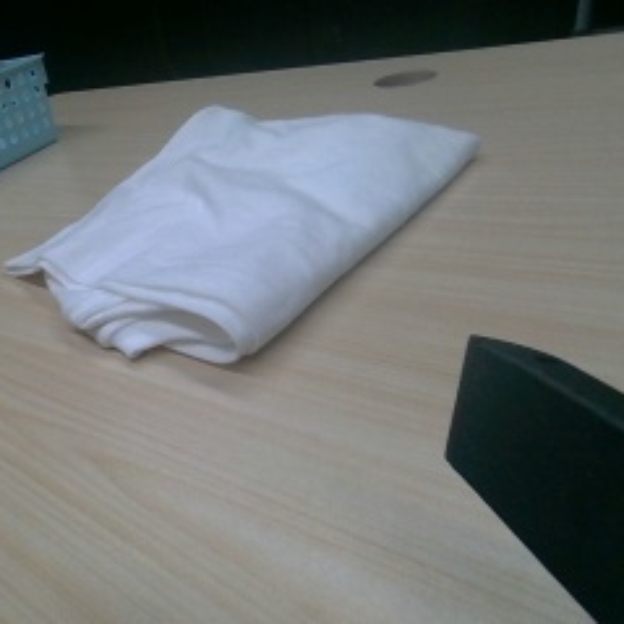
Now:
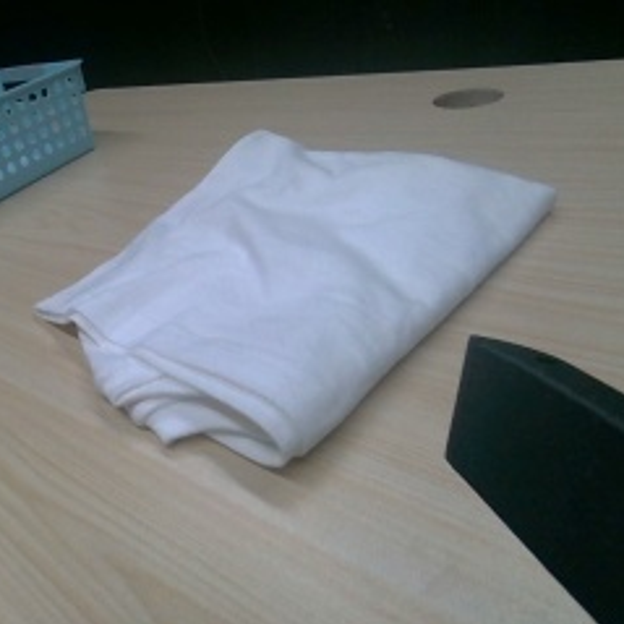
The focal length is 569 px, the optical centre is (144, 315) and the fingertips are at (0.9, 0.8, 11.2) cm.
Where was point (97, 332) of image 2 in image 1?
[64, 276]
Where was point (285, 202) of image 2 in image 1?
[238, 159]
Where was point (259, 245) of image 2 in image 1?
[213, 193]
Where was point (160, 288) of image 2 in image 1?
[123, 235]
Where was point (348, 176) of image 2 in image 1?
[295, 134]
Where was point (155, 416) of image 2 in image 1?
[120, 334]
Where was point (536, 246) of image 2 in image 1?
[463, 184]
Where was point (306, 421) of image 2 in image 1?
[257, 317]
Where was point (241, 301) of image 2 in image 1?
[197, 237]
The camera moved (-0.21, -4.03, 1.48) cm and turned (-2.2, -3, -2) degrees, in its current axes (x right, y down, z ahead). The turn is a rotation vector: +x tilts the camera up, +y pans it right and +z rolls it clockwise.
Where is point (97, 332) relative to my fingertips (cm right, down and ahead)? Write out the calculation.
In image 1: (64, 276)
Lens distortion: small
With the camera's turn undone = (64, 276) rotated by (2.2, 3, 2) degrees = (96, 252)
Parallax in y = 252 - 332 = -80 px
Pixels from centre = 252 - 315 = -63 px
Depth = (focal length * move down - pixels from centre * move ahead) / parallax = (569 * (-4.03) - (-63) * 1.48) / (-80) = (-2293.07 - (-93.24)) / (-80) = -2199.83 / (-80) = 27.5 cm
Right of the camera = (x - centre x) * depth / focal length = (97 - 144) * 27.5 / 569 = -2.3 cm
Down from the camera = (y - centre y) * depth / focal length = (332 - 315) * 27.5 / 569 = 0.8 cm
From the fingertips = (right, down, depth) - fingertips = (-2.3, 0.8, 27.5) - (0.9, 0.8, 11.2) = (-3.2, 0.0, 16.3) cm
Between the fingers? no
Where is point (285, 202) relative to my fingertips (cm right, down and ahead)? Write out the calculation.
In image 1: (238, 159)
Lens distortion: small
With the camera's turn undone = (238, 159) rotated by (2.2, 3, 2) degrees = (276, 137)
Parallax in y = 137 - 202 = -65 px
Pixels from centre = 137 - 315 = -178 px
Depth = (focal length * move down - pixels from centre * move ahead) / parallax = (569 * (-4.03) - (-178) * 1.48) / (-65) = (-2293.07 - (-263.44)) / (-65) = -2029.63 / (-65) = 31.2 cm
Right of the camera = (x - centre x) * depth / focal length = (285 - 144) * 31.2 / 569 = 7.7 cm
Down from the camera = (y - centre y) * depth / focal length = (202 - 315) * 31.2 / 569 = -6.2 cm
From the fingertips = (right, down, depth) - fingertips = (7.7, -6.2, 31.2) - (0.9, 0.8, 11.2) = (6.8, -7.0, 20.0) cm
Between the fingers? no
